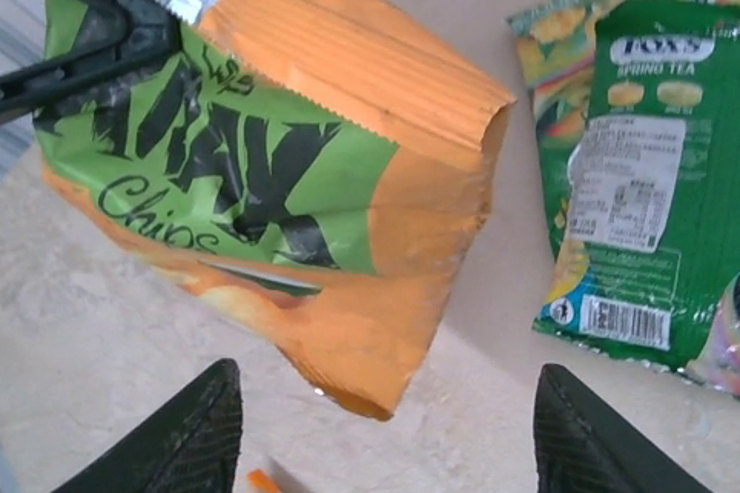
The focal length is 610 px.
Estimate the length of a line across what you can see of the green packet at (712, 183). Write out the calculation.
Actual size ≈ 16.3 cm
Edges: (707, 383), (718, 7)
Apparent size = √((718 − 707)² + (383 − 7)²) = 376 px
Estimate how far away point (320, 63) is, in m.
0.112
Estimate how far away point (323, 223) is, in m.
0.138
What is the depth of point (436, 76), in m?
0.102
